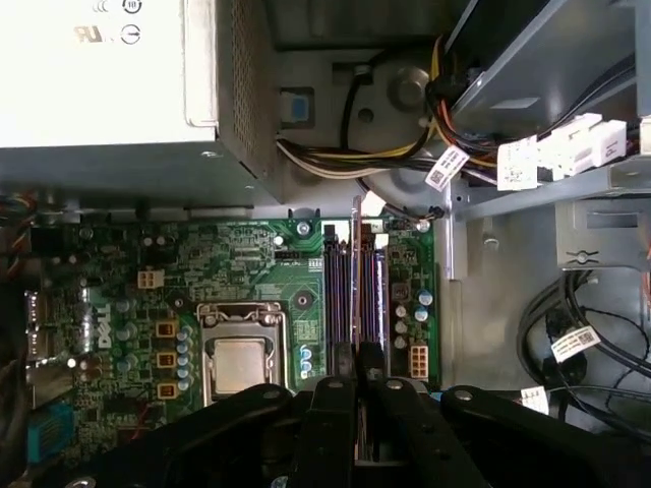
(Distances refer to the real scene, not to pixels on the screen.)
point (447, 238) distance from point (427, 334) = 60 millimetres
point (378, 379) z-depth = 131 millimetres
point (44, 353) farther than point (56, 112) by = 139 millimetres
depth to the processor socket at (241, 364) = 237 millimetres
